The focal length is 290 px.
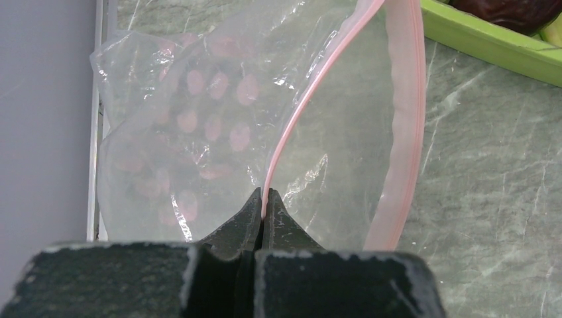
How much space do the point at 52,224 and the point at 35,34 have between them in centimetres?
22.5

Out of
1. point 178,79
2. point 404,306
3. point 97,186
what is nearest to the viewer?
point 404,306

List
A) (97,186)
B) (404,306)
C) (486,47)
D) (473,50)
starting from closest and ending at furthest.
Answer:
(404,306), (486,47), (473,50), (97,186)

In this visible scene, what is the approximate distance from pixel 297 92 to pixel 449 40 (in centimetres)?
15.3

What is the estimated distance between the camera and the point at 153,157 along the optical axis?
342 mm

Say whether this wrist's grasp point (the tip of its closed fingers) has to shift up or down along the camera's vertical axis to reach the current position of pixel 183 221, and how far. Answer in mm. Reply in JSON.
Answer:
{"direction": "down", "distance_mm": 53}

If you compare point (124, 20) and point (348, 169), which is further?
point (124, 20)

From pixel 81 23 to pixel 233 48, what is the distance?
0.762 ft

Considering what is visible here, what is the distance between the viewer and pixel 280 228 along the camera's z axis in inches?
3.59

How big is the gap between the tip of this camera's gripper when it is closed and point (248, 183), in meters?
0.170

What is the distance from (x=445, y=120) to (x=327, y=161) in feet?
0.406

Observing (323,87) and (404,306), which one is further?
(323,87)

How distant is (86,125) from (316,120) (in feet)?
1.043

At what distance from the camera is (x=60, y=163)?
35.6cm

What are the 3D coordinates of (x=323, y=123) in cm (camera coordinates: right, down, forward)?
(4.7, -4.0, 30.8)

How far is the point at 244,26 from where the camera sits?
1.072 feet

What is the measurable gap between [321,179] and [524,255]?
0.203 meters

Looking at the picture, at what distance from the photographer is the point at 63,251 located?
34 millimetres

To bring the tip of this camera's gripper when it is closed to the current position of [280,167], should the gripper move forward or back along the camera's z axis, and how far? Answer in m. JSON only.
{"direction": "forward", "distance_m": 0.165}

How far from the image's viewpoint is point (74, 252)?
0.033 metres

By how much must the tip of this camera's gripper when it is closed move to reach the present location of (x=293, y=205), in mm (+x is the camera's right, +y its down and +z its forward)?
(20, 31, 160)

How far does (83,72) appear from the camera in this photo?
38.8 cm

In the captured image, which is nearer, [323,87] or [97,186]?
[323,87]

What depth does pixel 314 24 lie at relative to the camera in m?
0.312

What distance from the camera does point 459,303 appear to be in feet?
0.900

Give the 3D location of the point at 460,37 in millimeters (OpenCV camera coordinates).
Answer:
(162, -110, 253)

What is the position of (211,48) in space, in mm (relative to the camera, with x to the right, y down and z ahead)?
(-81, -132, 334)
